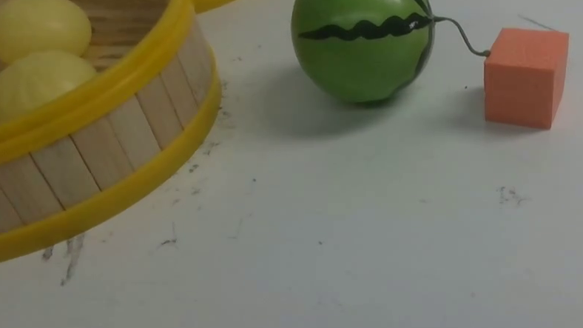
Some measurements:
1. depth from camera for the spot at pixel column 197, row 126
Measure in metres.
0.38 metres
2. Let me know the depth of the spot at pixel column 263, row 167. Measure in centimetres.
35 centimetres
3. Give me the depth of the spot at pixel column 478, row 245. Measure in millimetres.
281 millimetres
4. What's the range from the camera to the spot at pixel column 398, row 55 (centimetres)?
33 centimetres
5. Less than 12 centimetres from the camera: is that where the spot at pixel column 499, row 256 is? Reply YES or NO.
NO
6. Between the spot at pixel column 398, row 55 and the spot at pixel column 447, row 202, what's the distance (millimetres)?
80 millimetres
